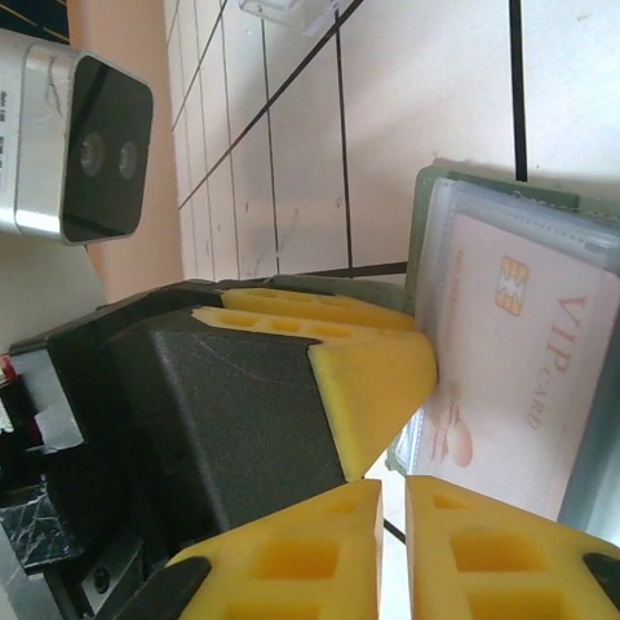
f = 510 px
How far left/right must the TCP travel to sit in line with the pale pinkish card @ 527,315, in millimeters?
28 mm right

Along the approach direction, how far must the gripper still advance to reach the pale pinkish card @ 527,315, in millimeters?
roughly 28 mm

